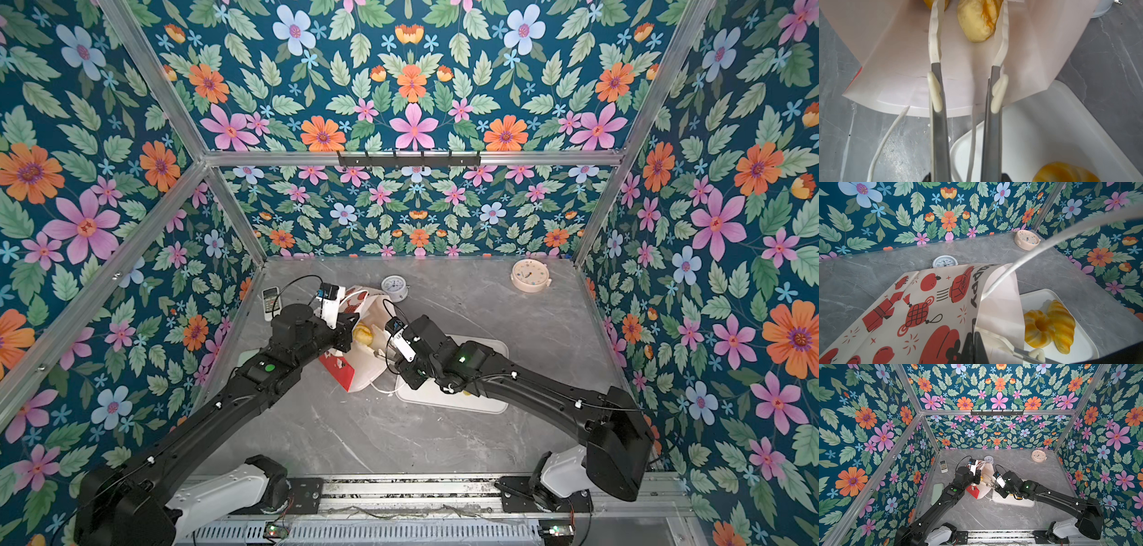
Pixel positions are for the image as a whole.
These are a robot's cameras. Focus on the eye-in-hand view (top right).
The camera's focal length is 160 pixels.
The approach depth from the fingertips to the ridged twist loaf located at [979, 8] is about 6 inches.
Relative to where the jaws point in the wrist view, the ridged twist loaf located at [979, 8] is 3 inches up.
